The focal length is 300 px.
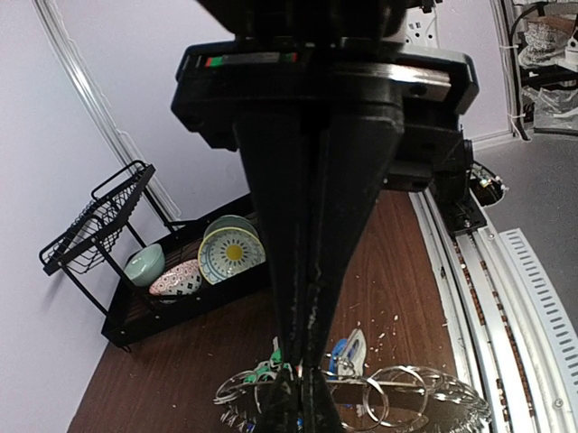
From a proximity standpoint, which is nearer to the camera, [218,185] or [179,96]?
[179,96]

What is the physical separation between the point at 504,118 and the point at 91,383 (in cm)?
113.0

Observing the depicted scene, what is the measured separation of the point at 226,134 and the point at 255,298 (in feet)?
1.508

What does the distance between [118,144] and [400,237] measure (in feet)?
2.570

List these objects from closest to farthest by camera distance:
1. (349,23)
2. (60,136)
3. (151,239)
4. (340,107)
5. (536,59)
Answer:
(349,23) → (340,107) → (60,136) → (151,239) → (536,59)

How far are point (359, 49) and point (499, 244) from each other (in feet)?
1.451

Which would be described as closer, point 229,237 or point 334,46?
point 334,46

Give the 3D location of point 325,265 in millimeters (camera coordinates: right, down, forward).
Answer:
(8, 11, 82)

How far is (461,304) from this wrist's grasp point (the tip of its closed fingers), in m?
0.350

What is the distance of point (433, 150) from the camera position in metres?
0.105

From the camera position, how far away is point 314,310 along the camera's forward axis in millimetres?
84

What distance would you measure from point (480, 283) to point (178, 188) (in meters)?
0.805

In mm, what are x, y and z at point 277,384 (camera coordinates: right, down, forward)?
(-6, 46, 79)

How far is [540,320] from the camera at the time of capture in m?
0.280

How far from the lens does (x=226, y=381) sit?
40.7cm

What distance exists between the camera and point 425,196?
1.835ft

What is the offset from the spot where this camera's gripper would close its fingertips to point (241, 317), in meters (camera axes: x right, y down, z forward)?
(-0.098, 0.107, 0.411)

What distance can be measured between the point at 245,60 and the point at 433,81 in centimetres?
5.8

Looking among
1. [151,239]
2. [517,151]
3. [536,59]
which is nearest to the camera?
[517,151]

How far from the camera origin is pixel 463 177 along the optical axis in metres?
0.455

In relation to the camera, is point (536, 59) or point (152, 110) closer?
point (152, 110)

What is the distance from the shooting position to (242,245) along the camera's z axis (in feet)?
1.835

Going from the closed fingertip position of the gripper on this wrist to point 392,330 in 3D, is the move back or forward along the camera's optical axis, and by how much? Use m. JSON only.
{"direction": "forward", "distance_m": 0.283}

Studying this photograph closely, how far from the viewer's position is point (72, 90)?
627mm

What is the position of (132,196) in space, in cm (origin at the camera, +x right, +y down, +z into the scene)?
(-28.7, -5.0, 47.2)

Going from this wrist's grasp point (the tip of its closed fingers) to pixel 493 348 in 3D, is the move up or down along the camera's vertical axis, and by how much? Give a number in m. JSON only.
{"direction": "down", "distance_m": 0.096}

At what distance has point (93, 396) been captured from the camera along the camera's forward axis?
1.515 feet
